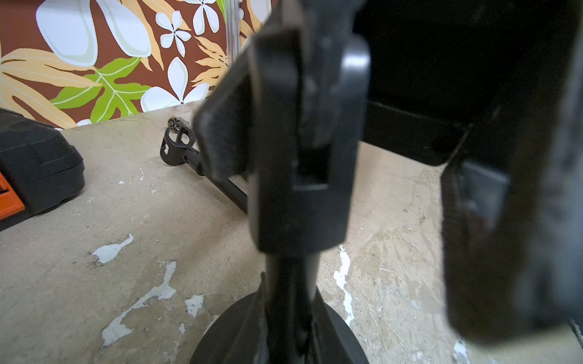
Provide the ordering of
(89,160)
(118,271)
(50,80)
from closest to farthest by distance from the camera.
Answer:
(118,271) < (89,160) < (50,80)

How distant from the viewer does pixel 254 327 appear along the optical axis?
0.066 metres

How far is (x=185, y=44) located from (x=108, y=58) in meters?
0.202

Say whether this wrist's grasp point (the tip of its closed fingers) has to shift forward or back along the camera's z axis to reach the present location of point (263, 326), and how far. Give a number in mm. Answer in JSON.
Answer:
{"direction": "back", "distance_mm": 27}

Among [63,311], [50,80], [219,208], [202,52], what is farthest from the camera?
[202,52]

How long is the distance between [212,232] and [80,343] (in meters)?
0.109

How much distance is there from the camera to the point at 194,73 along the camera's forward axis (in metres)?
0.619

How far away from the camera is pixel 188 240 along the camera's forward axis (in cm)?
20.2

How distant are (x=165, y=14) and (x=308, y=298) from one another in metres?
0.679

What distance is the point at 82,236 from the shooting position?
0.193 metres

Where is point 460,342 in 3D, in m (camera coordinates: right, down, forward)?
(0.129, 0.116, 0.154)

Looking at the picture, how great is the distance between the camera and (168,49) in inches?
20.97

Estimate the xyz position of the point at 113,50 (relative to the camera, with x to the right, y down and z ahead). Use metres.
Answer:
(-0.374, -0.255, 0.433)

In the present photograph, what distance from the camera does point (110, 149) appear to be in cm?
32.7

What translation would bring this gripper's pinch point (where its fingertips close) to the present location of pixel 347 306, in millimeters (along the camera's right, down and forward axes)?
(48, 47, 72)

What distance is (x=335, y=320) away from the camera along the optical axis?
0.079 meters

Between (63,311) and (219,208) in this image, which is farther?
(219,208)

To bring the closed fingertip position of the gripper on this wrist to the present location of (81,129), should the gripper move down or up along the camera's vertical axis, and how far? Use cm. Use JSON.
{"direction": "up", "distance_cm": 13.6}

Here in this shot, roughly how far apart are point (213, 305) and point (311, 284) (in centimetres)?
12.9

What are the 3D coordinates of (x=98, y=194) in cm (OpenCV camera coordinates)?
(-22.7, 1.7, 24.2)

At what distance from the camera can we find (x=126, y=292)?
6.21 inches

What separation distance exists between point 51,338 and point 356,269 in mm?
227

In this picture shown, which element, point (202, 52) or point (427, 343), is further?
point (202, 52)

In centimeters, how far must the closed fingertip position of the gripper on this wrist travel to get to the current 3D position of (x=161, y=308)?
11.7

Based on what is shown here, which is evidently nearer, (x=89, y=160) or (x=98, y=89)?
(x=89, y=160)

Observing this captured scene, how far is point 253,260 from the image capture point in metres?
0.192

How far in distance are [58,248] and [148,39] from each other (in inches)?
19.55
